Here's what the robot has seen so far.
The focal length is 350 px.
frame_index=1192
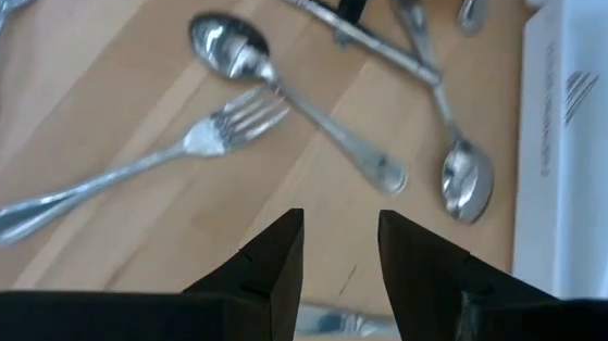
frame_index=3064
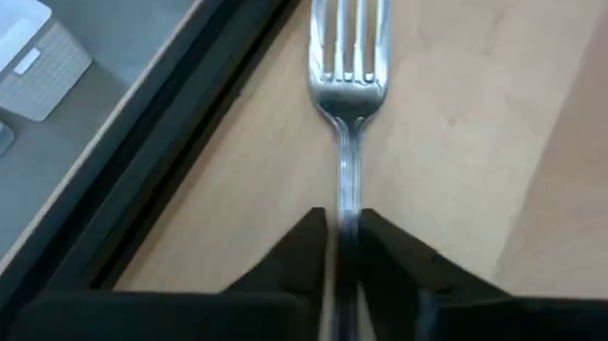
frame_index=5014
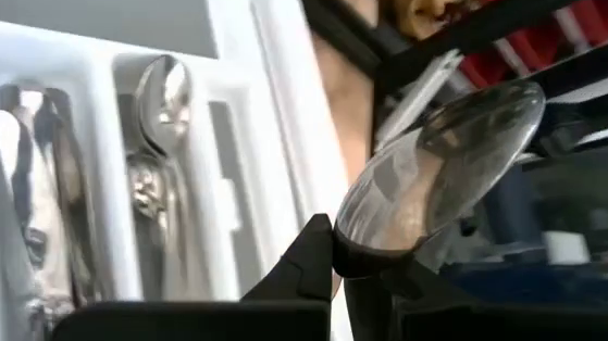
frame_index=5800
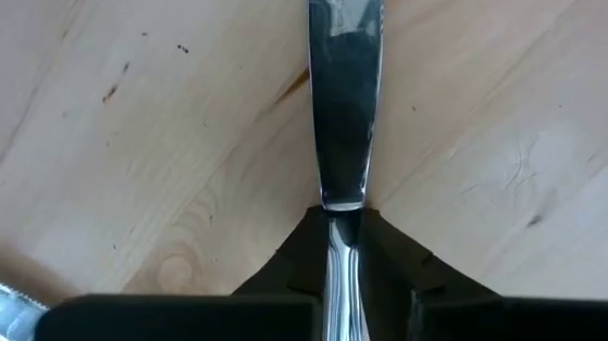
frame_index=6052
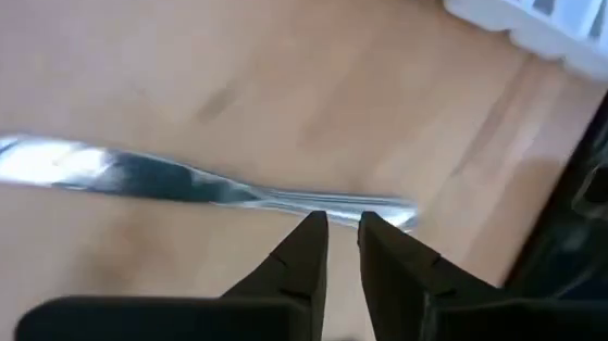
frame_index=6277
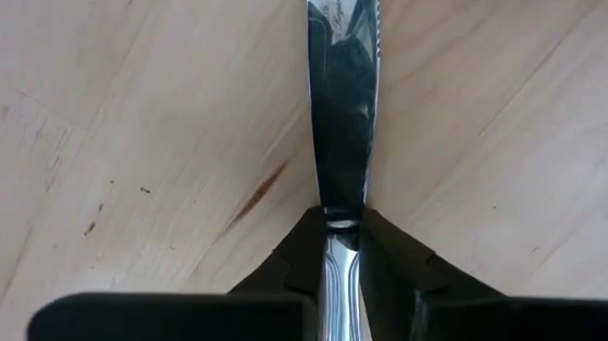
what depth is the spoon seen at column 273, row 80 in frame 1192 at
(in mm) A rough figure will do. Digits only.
235

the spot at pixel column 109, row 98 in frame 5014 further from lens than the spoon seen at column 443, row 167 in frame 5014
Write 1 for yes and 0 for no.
1

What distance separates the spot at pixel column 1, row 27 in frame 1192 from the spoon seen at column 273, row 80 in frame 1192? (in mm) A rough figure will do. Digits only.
168

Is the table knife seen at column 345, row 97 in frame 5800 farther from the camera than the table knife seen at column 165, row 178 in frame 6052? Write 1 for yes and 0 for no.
0

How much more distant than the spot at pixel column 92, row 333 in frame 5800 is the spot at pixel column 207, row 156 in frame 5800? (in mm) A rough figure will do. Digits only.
61

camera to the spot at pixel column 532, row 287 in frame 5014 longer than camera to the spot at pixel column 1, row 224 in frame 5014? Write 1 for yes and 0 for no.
1

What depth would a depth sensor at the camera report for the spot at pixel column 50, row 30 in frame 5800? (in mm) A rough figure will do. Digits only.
83

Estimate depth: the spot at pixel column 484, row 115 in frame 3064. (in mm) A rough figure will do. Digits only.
108

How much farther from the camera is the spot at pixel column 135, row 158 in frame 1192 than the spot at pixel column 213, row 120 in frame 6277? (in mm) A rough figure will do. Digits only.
126

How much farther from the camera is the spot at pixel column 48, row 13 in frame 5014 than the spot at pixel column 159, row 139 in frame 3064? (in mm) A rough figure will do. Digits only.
121

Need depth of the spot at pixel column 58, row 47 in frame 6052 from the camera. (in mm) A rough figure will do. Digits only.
136

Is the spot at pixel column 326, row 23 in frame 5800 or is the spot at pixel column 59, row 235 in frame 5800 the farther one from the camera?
spot at pixel column 59, row 235 in frame 5800

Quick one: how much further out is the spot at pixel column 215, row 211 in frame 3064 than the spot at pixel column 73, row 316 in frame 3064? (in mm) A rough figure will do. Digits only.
68

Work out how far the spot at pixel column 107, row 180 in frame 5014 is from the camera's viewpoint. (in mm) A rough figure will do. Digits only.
202

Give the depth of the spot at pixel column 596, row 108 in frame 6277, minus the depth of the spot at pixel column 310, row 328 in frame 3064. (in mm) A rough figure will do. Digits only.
29

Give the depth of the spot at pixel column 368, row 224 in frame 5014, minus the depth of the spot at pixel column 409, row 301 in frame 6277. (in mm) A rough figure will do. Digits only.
22

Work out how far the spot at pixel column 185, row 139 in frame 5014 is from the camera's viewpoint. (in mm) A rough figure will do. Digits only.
247

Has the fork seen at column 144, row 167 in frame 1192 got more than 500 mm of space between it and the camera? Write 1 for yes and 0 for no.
0

